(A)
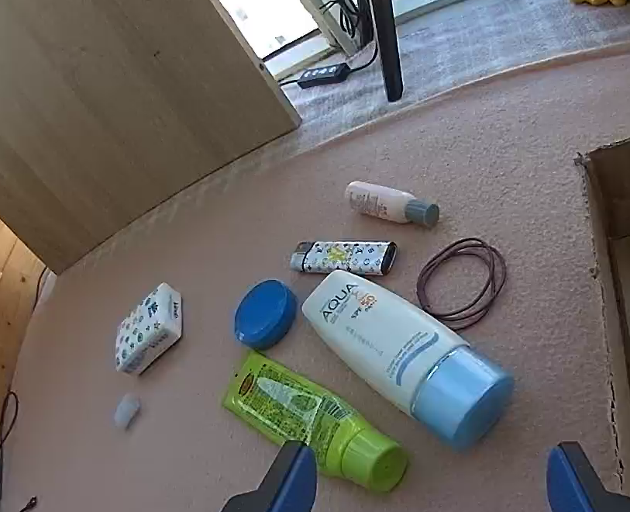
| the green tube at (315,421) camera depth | 25.3 centimeters |
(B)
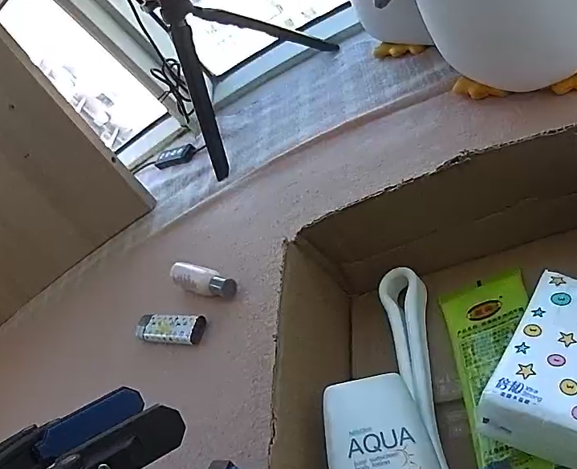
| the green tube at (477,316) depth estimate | 22.4 centimeters |
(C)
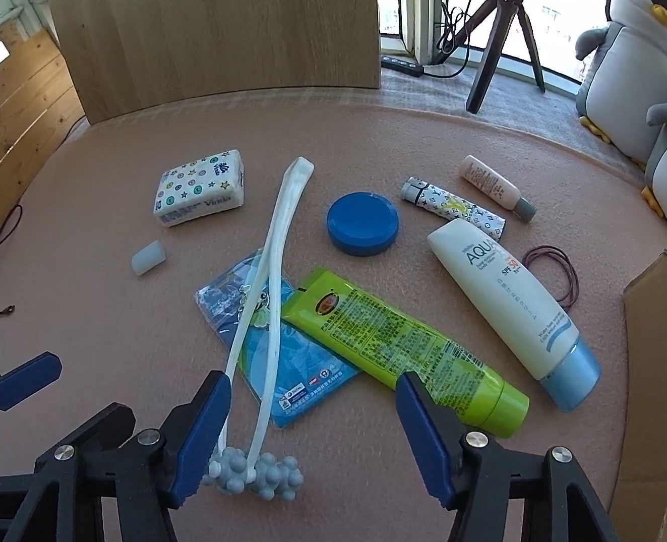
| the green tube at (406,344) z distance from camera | 16.7 centimeters |
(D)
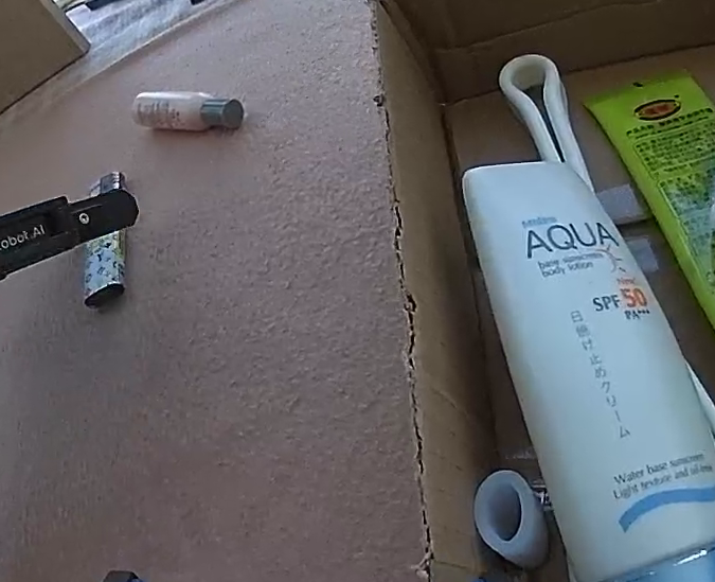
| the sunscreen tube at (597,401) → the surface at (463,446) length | 3.6 centimeters |
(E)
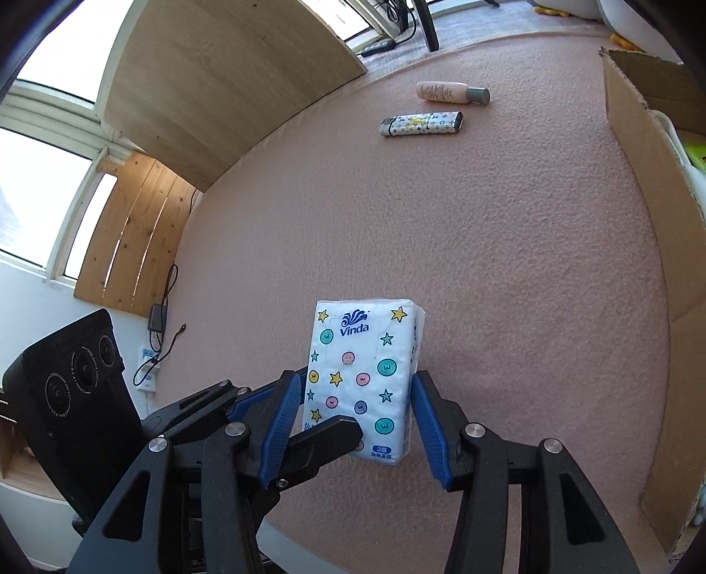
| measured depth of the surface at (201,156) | 52.5 centimeters |
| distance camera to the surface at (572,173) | 12.3 centimeters |
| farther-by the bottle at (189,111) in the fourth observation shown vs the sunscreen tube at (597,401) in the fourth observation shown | 18.4 centimeters |
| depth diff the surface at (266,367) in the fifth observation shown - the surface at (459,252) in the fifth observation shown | 8.6 centimeters |
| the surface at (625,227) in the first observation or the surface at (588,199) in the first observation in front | The surface at (588,199) in the first observation |
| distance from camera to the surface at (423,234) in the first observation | 29.8 centimeters |
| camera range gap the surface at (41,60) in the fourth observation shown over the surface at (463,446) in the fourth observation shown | 31.0 centimeters |
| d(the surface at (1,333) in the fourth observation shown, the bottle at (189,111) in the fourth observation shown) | 16.5 centimeters |
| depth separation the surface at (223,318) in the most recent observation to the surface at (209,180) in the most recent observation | 26.6 centimeters |
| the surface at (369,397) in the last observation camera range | 10.9 centimeters |
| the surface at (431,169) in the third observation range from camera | 25.1 centimeters |
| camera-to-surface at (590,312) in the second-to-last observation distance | 15.3 centimeters |
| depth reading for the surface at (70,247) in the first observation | 70.8 centimeters |
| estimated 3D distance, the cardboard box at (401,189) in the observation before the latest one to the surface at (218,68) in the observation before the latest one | 23.3 centimeters |
